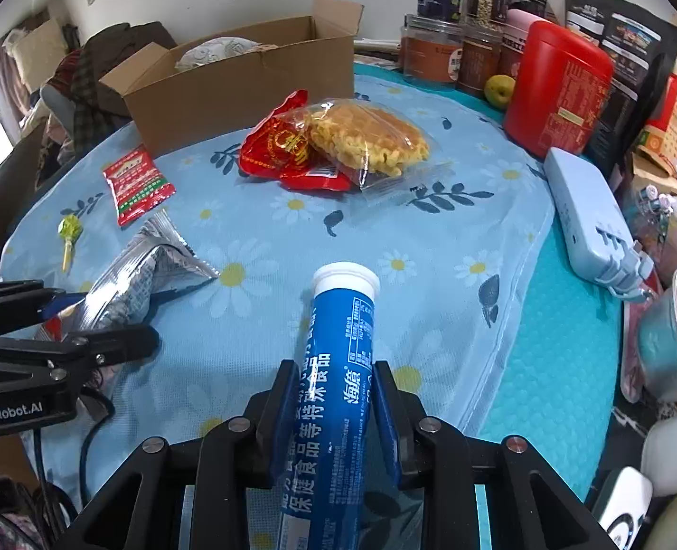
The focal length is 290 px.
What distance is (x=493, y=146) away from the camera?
0.246 meters

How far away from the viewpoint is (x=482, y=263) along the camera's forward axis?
0.494 feet

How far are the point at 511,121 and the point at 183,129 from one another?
35.0 cm

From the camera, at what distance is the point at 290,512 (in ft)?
0.227

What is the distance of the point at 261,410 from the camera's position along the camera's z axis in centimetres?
8.4

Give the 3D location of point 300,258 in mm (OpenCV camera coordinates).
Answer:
(-22, -10, 169)

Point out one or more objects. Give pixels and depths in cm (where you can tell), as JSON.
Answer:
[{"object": "blue tube", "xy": [336, 385], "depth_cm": 9.7}, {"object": "red canister", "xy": [555, 86]}]

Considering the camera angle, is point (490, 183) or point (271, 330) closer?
point (271, 330)

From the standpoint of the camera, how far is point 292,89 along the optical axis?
24.3 centimetres

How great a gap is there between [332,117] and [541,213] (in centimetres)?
17.2

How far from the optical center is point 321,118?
0.606 ft

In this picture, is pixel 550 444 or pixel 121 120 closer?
pixel 550 444

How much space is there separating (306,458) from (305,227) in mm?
135

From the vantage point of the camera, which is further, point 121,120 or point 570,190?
point 121,120

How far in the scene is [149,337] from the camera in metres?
0.125

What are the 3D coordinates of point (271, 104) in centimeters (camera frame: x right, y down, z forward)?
(-6.7, -17.3, 25.3)

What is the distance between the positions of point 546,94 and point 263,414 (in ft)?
1.091

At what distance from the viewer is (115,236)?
0.622ft
